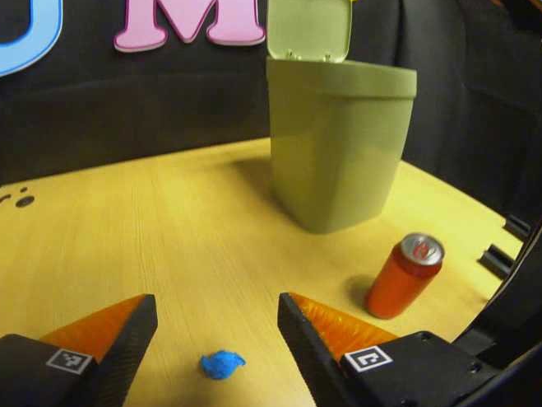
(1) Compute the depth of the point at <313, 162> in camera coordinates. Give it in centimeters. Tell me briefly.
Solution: Relative to the camera, the point at <313, 162> sits at a depth of 36.9 centimeters.
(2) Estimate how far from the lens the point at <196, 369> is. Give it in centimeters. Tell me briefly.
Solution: Relative to the camera, the point at <196, 369> sits at a depth of 21.0 centimeters.
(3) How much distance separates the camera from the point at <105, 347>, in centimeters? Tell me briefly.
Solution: Relative to the camera, the point at <105, 347> sits at a depth of 7.6 centimeters.
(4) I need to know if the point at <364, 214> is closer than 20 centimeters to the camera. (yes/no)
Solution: no
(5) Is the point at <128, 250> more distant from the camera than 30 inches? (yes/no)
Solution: no
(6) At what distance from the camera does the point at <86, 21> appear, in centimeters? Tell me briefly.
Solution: Measured from the camera, the point at <86, 21> is 29.5 centimeters away.
